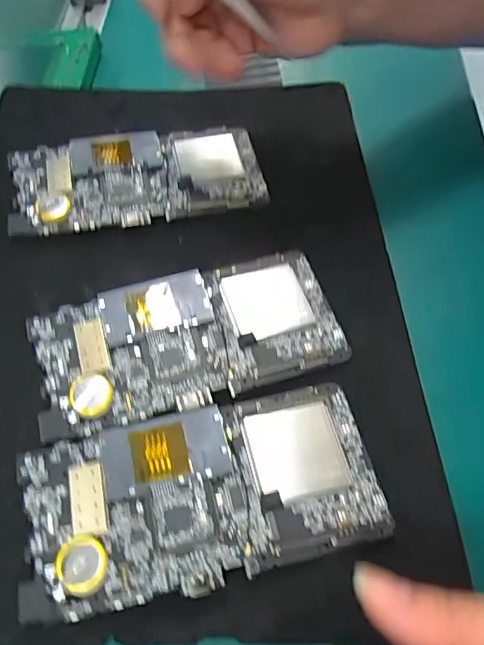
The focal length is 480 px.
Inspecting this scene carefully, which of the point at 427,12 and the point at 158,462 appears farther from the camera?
the point at 427,12

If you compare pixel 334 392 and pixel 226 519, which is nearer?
pixel 226 519

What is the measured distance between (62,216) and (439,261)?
243 millimetres

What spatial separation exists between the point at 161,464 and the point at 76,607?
0.211ft

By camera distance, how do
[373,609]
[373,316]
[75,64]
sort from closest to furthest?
1. [373,609]
2. [373,316]
3. [75,64]

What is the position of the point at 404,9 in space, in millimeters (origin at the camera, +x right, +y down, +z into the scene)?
(85, -165, 268)

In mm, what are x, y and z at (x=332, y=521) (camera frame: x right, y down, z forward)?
(38, 86, 207)

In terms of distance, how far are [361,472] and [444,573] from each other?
0.055 metres

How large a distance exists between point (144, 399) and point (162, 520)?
57 mm

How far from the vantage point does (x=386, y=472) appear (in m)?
0.239

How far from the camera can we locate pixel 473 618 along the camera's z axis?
5.87 inches

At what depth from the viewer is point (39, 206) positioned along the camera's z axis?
0.932 ft

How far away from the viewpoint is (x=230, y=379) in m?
0.239

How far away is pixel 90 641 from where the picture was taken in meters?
0.189

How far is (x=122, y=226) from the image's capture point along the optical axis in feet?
0.941

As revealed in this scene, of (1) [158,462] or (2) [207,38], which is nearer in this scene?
(1) [158,462]

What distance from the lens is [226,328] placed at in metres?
0.255

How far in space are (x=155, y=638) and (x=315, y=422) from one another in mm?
114

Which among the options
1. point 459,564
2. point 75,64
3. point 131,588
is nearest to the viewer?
point 131,588

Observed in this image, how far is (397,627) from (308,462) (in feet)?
0.248

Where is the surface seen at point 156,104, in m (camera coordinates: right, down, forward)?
(-0.063, -0.158, 0.357)

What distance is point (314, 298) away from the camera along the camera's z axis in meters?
0.267

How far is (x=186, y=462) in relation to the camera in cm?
21.5
